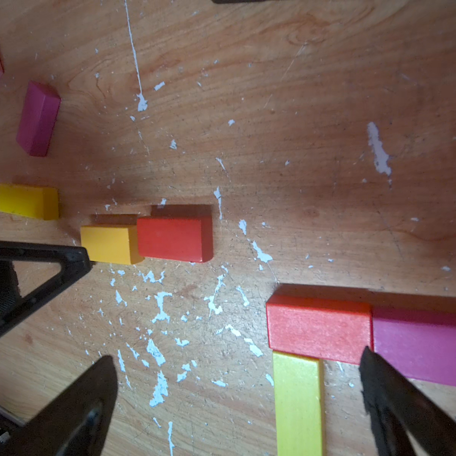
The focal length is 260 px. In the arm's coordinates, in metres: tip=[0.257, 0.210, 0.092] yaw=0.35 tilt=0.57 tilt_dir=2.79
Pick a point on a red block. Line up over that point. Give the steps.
Red block: at (316, 328)
Where the gripper would land: (290, 302)
Error right in the picture: about 0.016 m
Error up in the picture: about -0.011 m
Picture right, in the arm's axes = (cos(yaw), sin(yaw)) = (cos(0.35), sin(0.35)) = (0.939, 0.343)
Picture up, in the arm's axes = (-sin(yaw), cos(yaw)) = (-0.343, 0.939)
Move = error right * picture right + error up * picture up = 0.016 * (0.939, 0.343) + (-0.011) * (-0.343, 0.939) = (0.019, -0.005) m
Goal = tip + move = (0.257, 0.210) + (0.019, -0.005) = (0.276, 0.205) m
Length of the move = sqrt(0.019^2 + (-0.005)^2) = 0.01965 m
Lined up before moving (within 0.02 m)? 0.01965 < 0.02, so yes
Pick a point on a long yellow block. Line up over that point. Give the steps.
Long yellow block: at (298, 371)
Where the gripper would land: (290, 302)
Error right in the picture: about 0.007 m
Error up in the picture: about -0.040 m
Picture right, in the arm's axes = (cos(yaw), sin(yaw)) = (cos(0.35), sin(0.35)) = (0.939, 0.343)
Picture up, in the arm's axes = (-sin(yaw), cos(yaw)) = (-0.343, 0.939)
Move = error right * picture right + error up * picture up = 0.007 * (0.939, 0.343) + (-0.040) * (-0.343, 0.939) = (0.020, -0.035) m
Goal = tip + move = (0.257, 0.210) + (0.020, -0.035) = (0.277, 0.175) m
Length of the move = sqrt(0.020^2 + (-0.035)^2) = 0.040 m
Lined up before moving (within 0.02 m)? 0.040 >= 0.02, so no
